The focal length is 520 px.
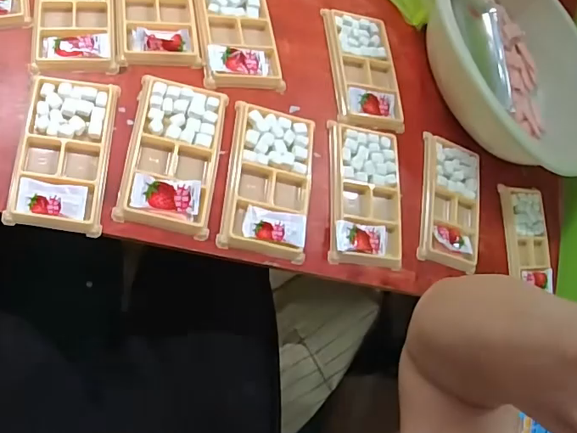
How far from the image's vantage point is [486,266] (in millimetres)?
556

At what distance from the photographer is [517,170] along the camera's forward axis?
60.5 cm

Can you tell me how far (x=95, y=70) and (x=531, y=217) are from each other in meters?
0.517

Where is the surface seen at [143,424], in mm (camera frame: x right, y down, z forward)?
(-113, 176, 401)

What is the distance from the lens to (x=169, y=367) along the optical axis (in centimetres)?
48.0

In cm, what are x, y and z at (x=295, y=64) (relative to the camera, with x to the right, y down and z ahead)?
(1.3, -15.3, 52.3)

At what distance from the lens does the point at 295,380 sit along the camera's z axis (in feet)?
3.568

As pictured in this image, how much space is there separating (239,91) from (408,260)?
0.235 m

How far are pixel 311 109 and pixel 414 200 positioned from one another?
0.144 m

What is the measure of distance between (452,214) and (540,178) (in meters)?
0.169

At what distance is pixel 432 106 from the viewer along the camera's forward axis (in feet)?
1.905

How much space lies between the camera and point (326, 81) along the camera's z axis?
0.531 m

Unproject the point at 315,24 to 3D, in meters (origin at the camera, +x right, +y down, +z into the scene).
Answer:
(0.039, -0.207, 0.549)

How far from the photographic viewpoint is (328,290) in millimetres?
1097

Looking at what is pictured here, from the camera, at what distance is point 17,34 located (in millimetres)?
410

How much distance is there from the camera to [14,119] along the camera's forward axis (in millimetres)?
394
